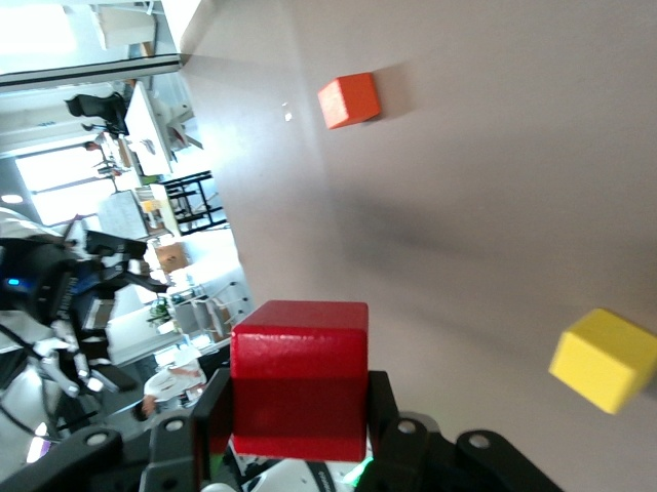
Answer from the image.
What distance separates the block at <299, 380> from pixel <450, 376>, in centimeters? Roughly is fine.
43
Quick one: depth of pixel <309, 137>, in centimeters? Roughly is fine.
64
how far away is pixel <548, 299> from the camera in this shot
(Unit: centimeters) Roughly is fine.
36
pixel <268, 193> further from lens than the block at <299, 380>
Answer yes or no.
yes
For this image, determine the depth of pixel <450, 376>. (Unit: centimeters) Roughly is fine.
53
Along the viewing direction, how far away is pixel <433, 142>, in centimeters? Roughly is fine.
42
